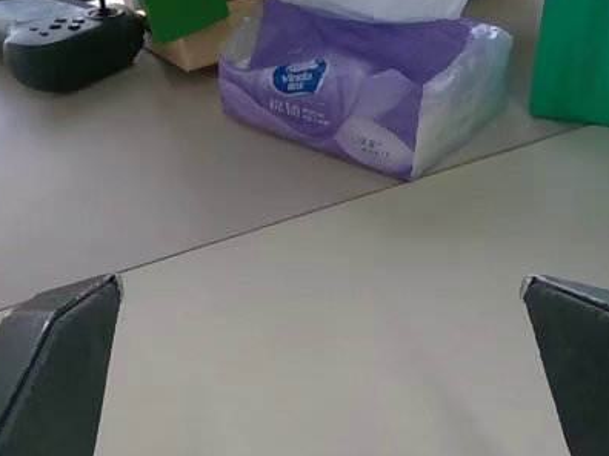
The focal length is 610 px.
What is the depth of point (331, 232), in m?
0.27
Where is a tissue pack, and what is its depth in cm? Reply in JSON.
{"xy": [386, 97], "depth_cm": 27.5}
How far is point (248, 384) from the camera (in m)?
0.21
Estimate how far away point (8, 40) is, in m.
0.40
